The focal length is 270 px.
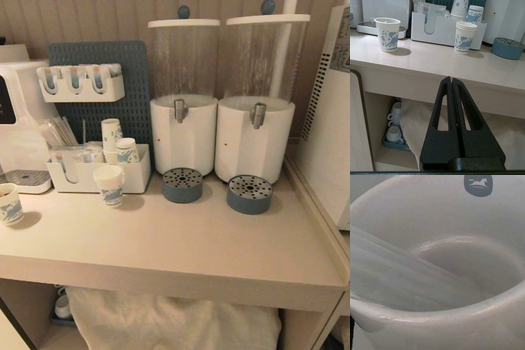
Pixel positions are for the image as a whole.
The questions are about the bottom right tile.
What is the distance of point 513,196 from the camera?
0.368 ft

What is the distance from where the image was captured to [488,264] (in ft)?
0.43

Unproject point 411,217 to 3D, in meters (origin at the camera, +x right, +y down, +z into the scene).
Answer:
(-0.012, -0.021, 0.129)

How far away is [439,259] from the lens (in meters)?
0.14

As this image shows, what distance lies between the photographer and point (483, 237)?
13.2 cm

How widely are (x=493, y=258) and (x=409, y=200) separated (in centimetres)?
4.7

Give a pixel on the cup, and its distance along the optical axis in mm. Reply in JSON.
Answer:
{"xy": [459, 270], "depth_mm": 138}

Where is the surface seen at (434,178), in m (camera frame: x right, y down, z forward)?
(-0.002, -0.036, 0.121)

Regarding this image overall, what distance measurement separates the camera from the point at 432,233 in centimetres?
13.6

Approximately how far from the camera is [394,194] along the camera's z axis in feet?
0.40

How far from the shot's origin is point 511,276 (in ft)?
0.41

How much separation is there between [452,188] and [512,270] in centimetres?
4.5

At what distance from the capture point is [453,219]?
13.1 cm
